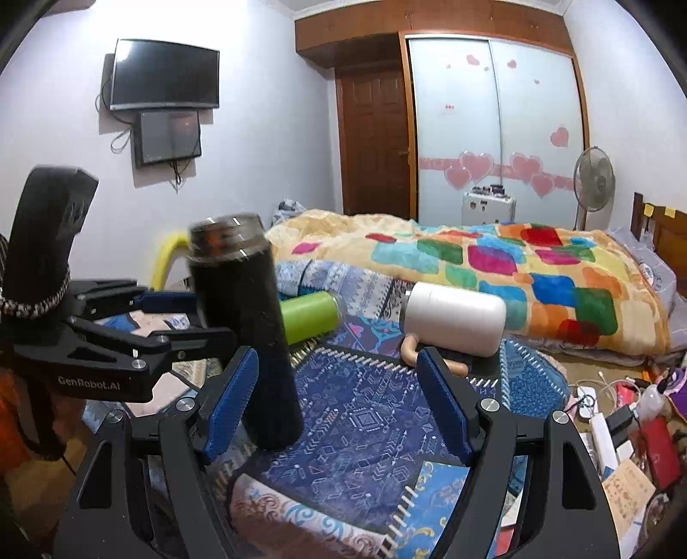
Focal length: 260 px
In the comparison between the bed at pixel (x=515, y=267) and the white mug at pixel (x=454, y=313), the closer to the camera is the white mug.
When point (x=517, y=112) and the cup at pixel (x=249, y=331) are compared by camera distance, the farther is point (x=517, y=112).
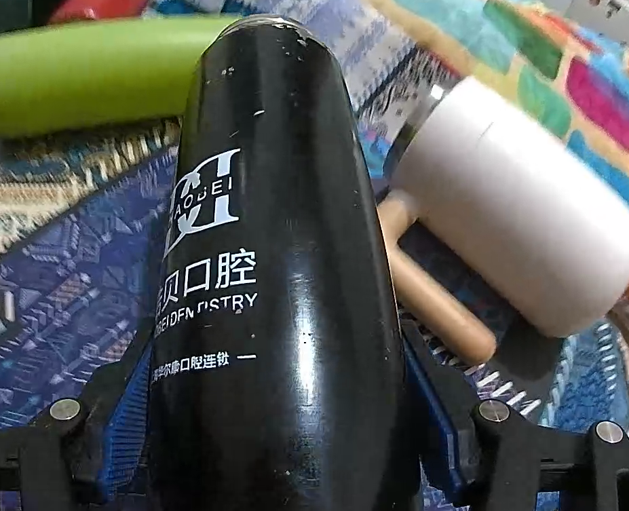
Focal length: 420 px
In the comparison between point (x=490, y=68) and point (x=455, y=374), the closer to the camera is point (x=455, y=374).
When point (x=532, y=224) and the black cup at pixel (x=273, y=264) are compared by camera distance, the farther is point (x=532, y=224).
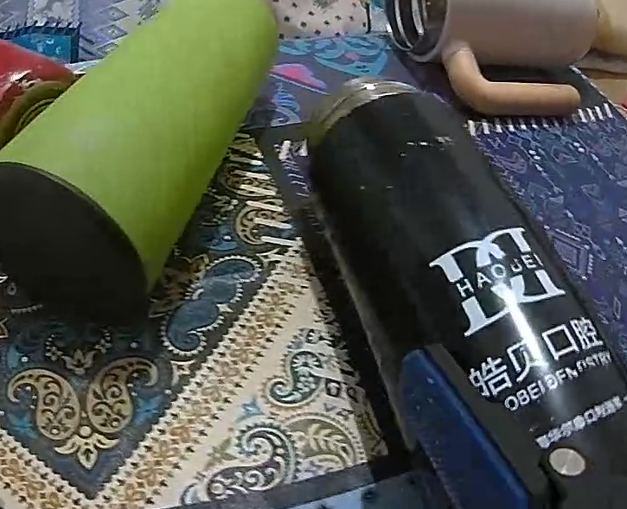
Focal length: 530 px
In the comparison between point (x=341, y=390) and the white mug at pixel (x=492, y=3), the closer to the camera is point (x=341, y=390).
When the black flask at pixel (x=466, y=279) and point (x=92, y=86) are compared by camera distance, the farther is point (x=92, y=86).
